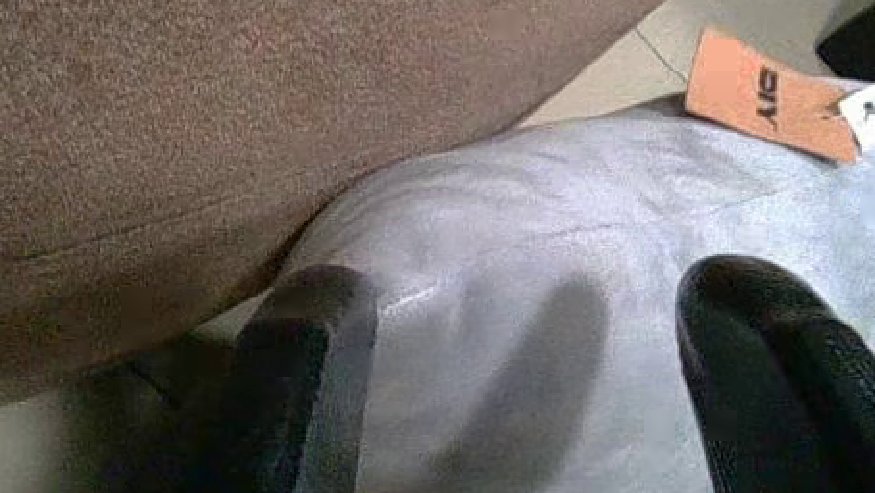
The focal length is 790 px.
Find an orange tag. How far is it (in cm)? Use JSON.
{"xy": [739, 89], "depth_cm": 22.2}
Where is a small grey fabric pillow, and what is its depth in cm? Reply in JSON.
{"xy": [533, 451], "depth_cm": 15.5}
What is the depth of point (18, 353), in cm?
17.8
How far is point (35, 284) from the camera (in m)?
0.151
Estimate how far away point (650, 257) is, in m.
0.159
